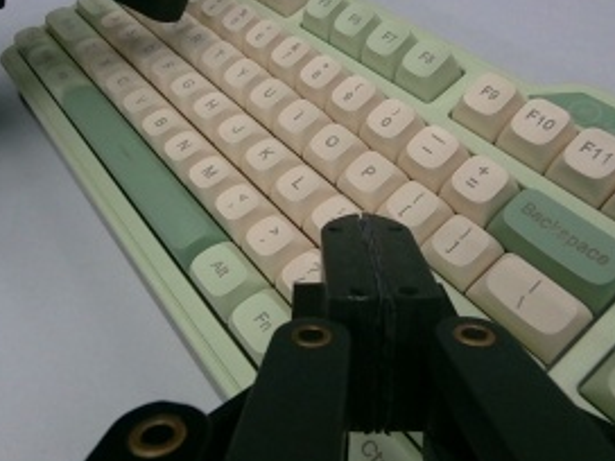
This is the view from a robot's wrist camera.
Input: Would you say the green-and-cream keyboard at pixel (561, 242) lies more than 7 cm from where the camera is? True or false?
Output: true
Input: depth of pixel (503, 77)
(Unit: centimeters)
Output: Looks like 15.8 cm.
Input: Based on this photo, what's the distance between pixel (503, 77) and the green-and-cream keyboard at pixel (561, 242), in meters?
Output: Roughly 0.061 m.
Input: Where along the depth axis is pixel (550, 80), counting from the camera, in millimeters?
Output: The depth is 205 mm.
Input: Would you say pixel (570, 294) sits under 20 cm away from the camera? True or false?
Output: true
